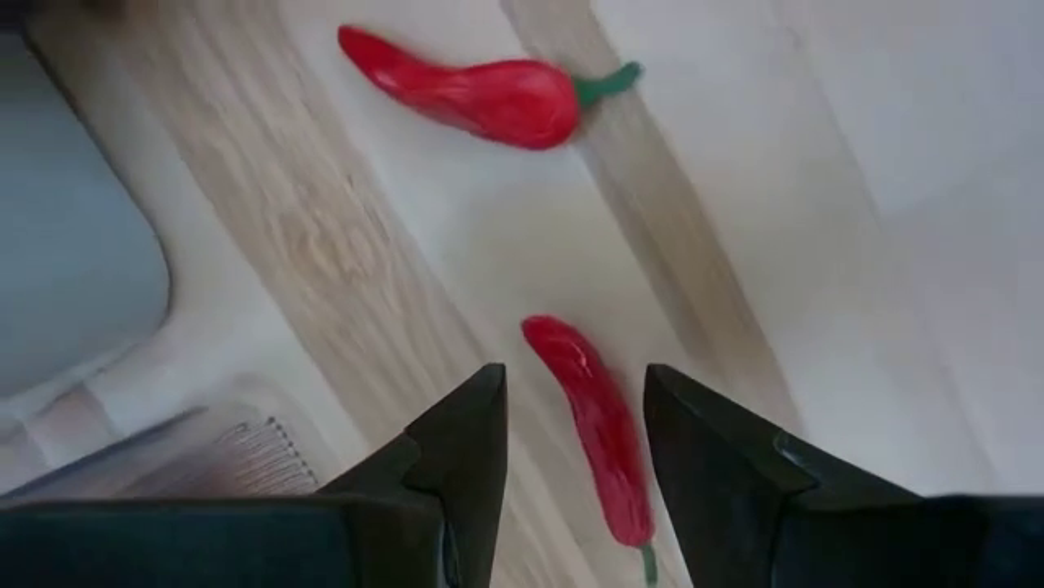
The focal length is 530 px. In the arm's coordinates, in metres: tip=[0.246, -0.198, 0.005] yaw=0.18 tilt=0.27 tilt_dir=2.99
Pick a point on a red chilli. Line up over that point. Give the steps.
Red chilli: at (566, 351)
Spot straight below the gripper: (582, 376)
Error right in the picture ≈ -0.004 m
Error up in the picture ≈ 0.005 m
Picture right, in the arm's axes = (cos(yaw), sin(yaw)) = (cos(0.18), sin(0.18)) = (0.984, 0.179)
Picture up, in the arm's axes = (-sin(yaw), cos(yaw)) = (-0.179, 0.984)
Move = error right × picture right + error up × picture up = -0.004 × (0.984, 0.179) + 0.005 × (-0.179, 0.984) = (-0.005, 0.004) m
Target = tip + move = (0.246, -0.198) + (-0.005, 0.004) = (0.241, -0.194) m
Length of the move = √((-0.005)² + 0.004²) = 0.006 m
Lined up already (within 0.02 m)? 0.006 < 0.02, so yes
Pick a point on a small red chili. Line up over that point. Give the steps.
Small red chili: at (513, 100)
Spot straight below the gripper: (582, 376)
Error right in the picture ≈ -0.013 m
Error up in the picture ≈ 0.057 m
Picture right, in the arm's axes = (cos(yaw), sin(yaw)) = (cos(0.18), sin(0.18)) = (0.984, 0.179)
Picture up, in the arm's axes = (-sin(yaw), cos(yaw)) = (-0.179, 0.984)
Move = error right × picture right + error up × picture up = -0.013 × (0.984, 0.179) + 0.057 × (-0.179, 0.984) = (-0.023, 0.054) m
Target = tip + move = (0.246, -0.198) + (-0.023, 0.054) = (0.223, -0.144) m
Length of the move = √((-0.023)² + 0.054²) = 0.059 m
Lined up already (within 0.02 m)? 0.059 ≥ 0.02, so no
